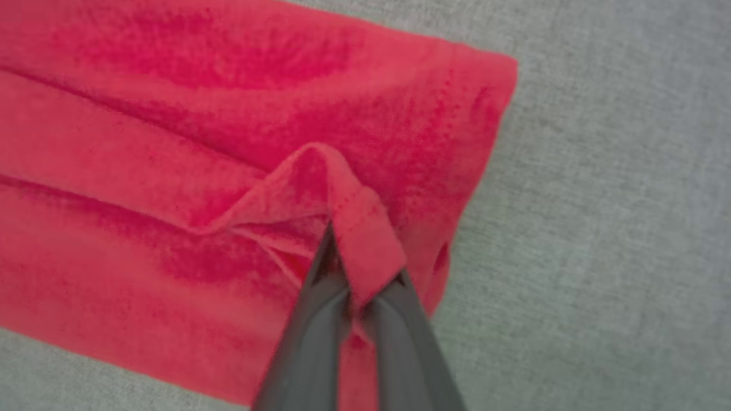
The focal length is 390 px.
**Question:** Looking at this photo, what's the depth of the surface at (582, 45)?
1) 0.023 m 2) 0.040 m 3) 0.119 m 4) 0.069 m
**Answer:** 3) 0.119 m

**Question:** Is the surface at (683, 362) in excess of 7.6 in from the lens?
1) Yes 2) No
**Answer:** 2) No

